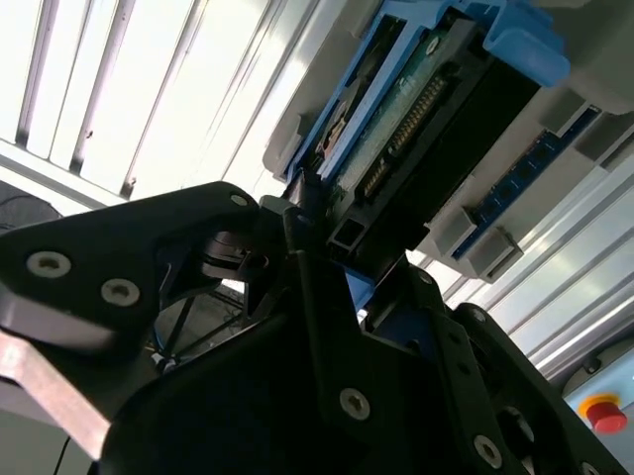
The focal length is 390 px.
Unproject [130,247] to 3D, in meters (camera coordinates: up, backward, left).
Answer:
(-0.002, -0.077, 0.036)

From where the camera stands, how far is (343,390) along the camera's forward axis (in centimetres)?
6.6

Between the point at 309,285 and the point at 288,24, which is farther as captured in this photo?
the point at 288,24

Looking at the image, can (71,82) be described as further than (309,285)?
Yes

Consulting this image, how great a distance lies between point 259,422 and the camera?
0.205 feet

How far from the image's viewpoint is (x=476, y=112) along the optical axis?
3.67 inches

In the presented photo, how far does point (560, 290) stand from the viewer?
0.349 m

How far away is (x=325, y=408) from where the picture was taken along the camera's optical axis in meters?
0.061

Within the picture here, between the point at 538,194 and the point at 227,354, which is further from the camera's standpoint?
the point at 538,194

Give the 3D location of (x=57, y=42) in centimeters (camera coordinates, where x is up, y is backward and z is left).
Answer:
(12.7, -25.4, 16.8)

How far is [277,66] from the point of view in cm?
25.8

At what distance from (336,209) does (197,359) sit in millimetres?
65

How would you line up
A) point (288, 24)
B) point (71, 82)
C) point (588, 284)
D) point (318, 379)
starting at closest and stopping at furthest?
point (318, 379) < point (288, 24) < point (71, 82) < point (588, 284)

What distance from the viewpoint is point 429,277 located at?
4.92 inches

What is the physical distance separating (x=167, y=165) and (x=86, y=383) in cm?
26.0

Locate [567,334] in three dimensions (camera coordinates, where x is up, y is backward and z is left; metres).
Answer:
(-0.096, -0.377, -0.244)

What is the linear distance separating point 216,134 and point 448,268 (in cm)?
22.0

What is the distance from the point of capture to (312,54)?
25.3cm

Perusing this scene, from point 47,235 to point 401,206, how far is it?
8.1 cm

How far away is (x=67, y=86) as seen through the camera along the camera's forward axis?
26.8cm

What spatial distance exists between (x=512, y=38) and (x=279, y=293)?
0.248ft

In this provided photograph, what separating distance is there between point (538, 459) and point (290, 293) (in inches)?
2.61

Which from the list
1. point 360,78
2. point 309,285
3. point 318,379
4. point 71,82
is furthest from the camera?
point 71,82
